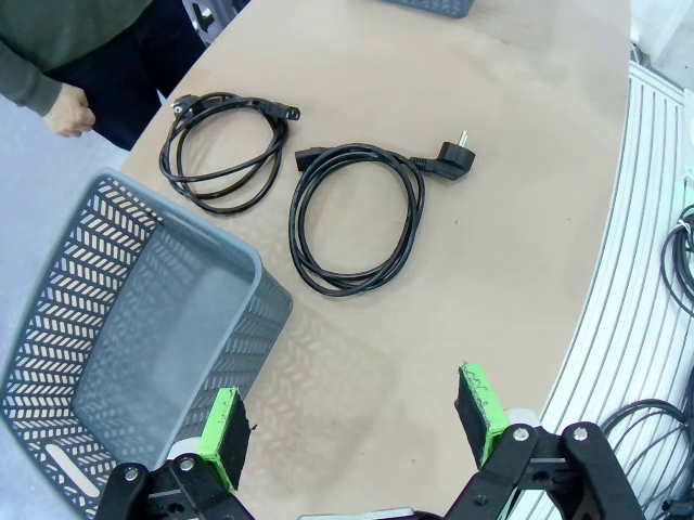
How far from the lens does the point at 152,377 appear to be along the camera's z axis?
0.40 m

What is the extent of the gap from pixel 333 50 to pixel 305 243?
0.28 meters

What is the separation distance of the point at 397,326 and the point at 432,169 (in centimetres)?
16.7

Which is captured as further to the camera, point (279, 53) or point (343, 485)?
point (279, 53)

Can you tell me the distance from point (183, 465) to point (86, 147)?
79.90 inches

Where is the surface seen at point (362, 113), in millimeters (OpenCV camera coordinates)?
(20, -181, 444)

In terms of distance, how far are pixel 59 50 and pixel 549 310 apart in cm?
89.1

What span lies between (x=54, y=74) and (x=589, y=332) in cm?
104.5

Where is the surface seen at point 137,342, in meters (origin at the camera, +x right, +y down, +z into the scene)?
(-0.243, 0.090, 0.407)

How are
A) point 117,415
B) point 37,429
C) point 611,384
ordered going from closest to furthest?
point 37,429
point 117,415
point 611,384

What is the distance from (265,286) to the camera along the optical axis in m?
0.29

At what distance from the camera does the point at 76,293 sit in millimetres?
358

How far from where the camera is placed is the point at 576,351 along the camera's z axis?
18.93 inches

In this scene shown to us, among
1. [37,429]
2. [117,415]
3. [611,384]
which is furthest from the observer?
[611,384]

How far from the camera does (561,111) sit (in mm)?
413

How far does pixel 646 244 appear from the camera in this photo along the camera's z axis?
496 millimetres

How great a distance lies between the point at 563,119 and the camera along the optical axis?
0.41 m

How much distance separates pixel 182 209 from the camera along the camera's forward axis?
304mm

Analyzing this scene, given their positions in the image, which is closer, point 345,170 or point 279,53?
point 345,170

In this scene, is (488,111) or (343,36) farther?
(343,36)

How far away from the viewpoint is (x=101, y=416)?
1.279 ft

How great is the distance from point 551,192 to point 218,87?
0.45 meters

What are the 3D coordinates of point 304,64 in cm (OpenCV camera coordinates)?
(-5.6, -26.8, 47.6)
